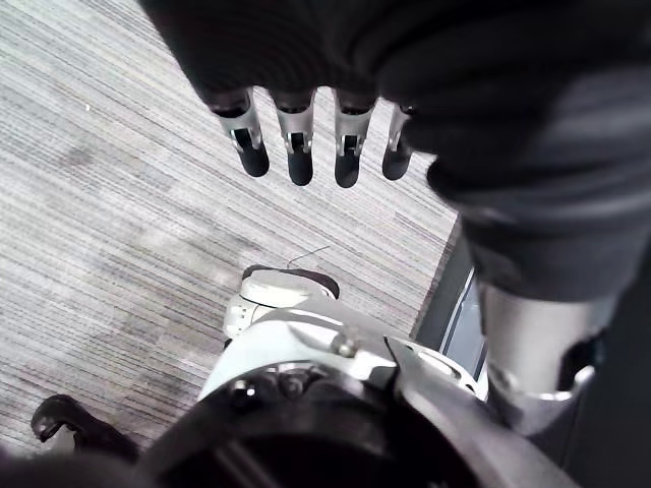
Find the distance between the striped floor at <122, 202> and point <346, 393>. I need it in millimeters. Tell me briefly.
Answer: The striped floor at <122, 202> and point <346, 393> sit about 556 millimeters from each other.
What's the spatial distance between point <220, 107> and point <472, 405> (millimeters)? Tell me briefly.
Answer: The estimated distance from point <472, 405> to point <220, 107> is 143 millimeters.
Estimate the camera's range to the striped floor at <122, 202>. I need it in millimeters. Tell me briefly.
Answer: From where the picture was taken, the striped floor at <122, 202> is about 524 millimeters away.
How far is point <33, 384> to point <379, 367> (millimeters)? Tell me briefly.
Answer: Point <379, 367> lies at a distance from point <33, 384> of about 594 millimeters.
